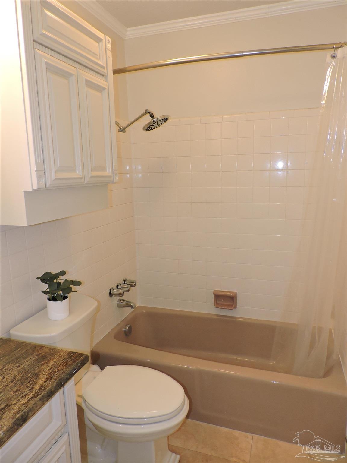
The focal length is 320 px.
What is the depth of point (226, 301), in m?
2.36
